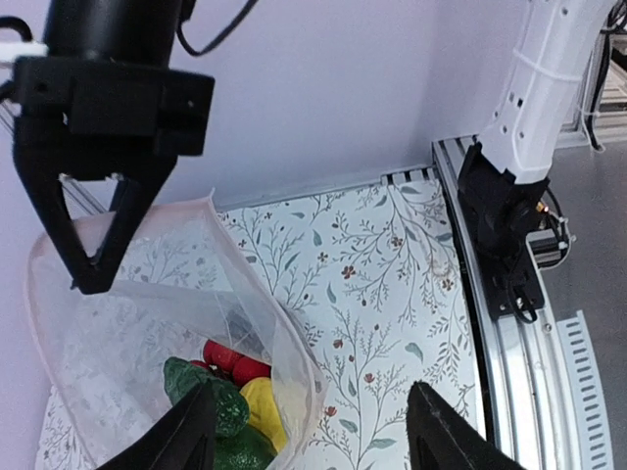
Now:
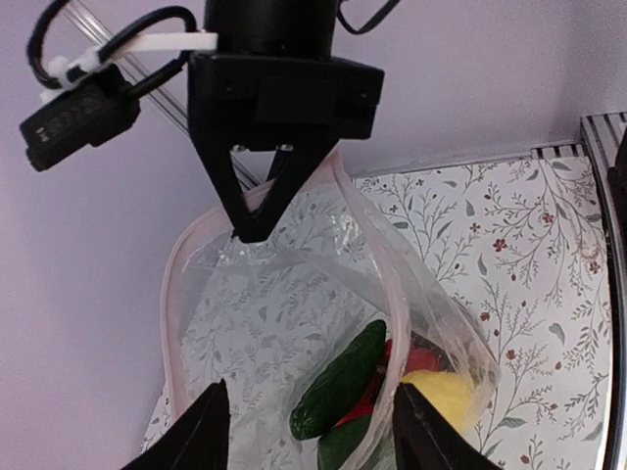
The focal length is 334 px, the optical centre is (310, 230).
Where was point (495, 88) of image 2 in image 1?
[343, 119]
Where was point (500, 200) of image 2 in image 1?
[347, 228]
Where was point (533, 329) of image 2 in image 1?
[389, 351]
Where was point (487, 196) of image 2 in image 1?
[334, 225]
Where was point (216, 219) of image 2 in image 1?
moved
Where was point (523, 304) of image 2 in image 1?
[376, 327]
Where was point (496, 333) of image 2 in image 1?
[351, 358]
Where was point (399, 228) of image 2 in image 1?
[250, 262]
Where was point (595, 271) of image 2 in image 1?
[448, 288]
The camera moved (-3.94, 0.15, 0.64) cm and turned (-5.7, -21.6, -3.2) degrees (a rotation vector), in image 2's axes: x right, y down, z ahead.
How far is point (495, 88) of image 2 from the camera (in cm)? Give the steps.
In image 1: (343, 119)
Lens distortion: too large to triangulate
Depth by eye ≈ 41.9 cm
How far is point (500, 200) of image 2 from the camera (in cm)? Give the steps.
In image 1: (347, 228)
Lens distortion: too large to triangulate
Depth by eye ≈ 41.4 cm
